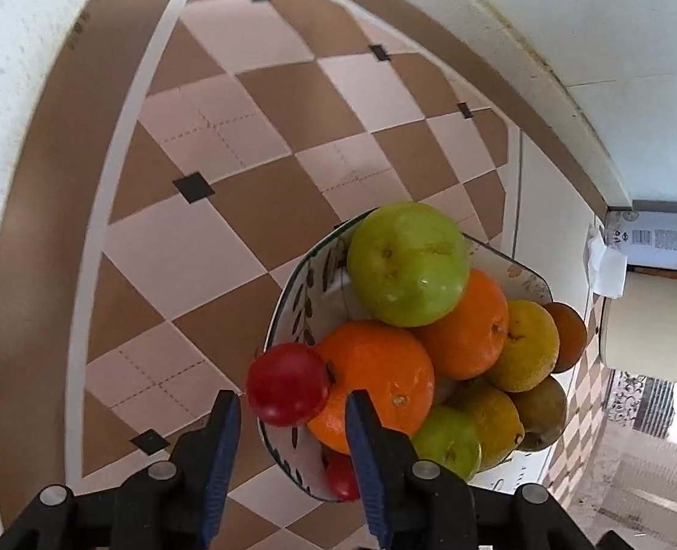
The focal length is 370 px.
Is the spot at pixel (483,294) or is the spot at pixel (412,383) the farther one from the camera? spot at pixel (483,294)
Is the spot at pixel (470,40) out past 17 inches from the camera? no
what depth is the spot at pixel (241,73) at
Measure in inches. 6.2
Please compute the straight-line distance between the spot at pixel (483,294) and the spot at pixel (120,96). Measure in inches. 7.7
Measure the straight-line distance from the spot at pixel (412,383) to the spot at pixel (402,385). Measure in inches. 0.2
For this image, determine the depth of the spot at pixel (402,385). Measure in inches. 5.7
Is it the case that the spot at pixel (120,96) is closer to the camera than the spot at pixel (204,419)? yes
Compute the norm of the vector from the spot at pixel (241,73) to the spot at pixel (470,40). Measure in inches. 7.5
